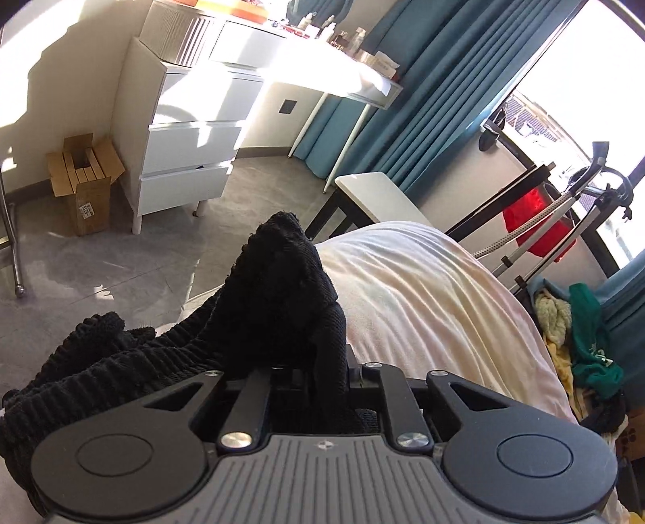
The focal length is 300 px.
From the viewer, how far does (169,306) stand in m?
0.904

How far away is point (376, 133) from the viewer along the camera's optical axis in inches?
62.27

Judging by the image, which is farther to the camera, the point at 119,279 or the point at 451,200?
the point at 451,200

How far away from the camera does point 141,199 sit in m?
0.855

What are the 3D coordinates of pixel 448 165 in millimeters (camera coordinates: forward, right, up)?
(1497, 678, 652)

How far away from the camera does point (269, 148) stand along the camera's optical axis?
1.731 metres

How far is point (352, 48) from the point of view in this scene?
115.6cm

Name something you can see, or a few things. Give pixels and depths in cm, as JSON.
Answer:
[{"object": "cardboard box", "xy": [84, 186], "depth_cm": 70.8}]

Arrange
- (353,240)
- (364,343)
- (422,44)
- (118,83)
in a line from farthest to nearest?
1. (422,44)
2. (118,83)
3. (353,240)
4. (364,343)

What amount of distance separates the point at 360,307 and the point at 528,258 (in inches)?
57.26

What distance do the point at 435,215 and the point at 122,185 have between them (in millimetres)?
1596

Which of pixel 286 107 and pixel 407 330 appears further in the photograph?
pixel 286 107

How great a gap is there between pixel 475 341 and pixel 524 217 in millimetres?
852

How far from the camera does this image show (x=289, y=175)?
5.745 ft

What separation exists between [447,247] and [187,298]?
837 mm

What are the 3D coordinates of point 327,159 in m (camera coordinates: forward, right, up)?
(1.807, 0.007, 0.778)

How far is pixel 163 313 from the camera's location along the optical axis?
87.6cm

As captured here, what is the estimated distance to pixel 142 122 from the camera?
0.685 meters
